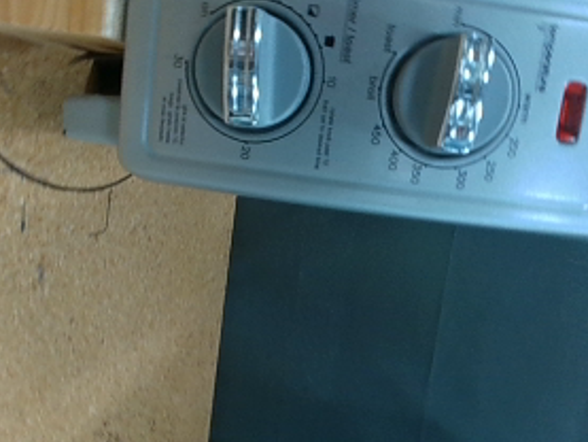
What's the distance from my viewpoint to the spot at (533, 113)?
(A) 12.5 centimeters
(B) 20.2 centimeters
(B) 20.2 centimeters
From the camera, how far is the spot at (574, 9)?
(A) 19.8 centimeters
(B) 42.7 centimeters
(A) 19.8 centimeters
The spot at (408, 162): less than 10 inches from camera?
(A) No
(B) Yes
(B) Yes
